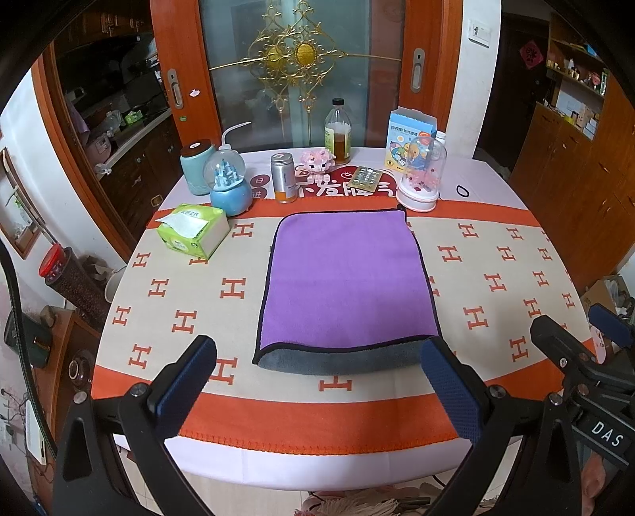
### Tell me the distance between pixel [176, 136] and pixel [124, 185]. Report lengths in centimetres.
83.3 cm

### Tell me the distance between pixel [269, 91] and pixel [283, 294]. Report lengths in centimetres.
66.1 cm

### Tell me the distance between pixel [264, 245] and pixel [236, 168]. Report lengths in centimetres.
18.8 cm

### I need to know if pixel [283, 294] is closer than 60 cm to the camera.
yes

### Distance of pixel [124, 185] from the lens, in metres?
1.102 m

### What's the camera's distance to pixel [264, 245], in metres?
0.483 m

